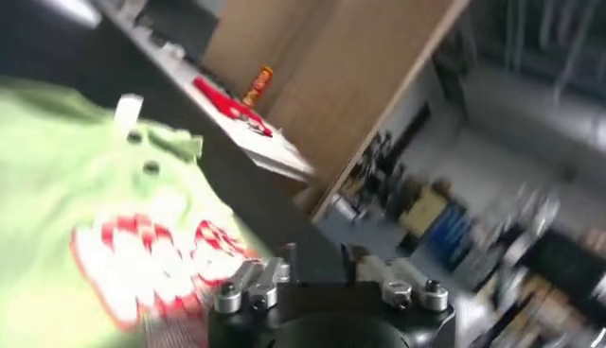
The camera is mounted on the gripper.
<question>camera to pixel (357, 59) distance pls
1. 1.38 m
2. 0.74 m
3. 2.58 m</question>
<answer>1</answer>
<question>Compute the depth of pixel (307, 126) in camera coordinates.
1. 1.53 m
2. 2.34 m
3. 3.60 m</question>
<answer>1</answer>
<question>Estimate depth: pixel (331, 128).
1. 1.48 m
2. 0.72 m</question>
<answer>1</answer>
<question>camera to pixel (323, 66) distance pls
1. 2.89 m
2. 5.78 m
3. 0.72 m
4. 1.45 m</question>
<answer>4</answer>
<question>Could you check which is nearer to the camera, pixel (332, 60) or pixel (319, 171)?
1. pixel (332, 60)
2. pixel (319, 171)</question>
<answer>2</answer>
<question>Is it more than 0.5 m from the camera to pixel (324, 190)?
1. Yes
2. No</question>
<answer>1</answer>
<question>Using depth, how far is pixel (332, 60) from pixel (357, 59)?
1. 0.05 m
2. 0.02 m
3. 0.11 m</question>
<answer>3</answer>
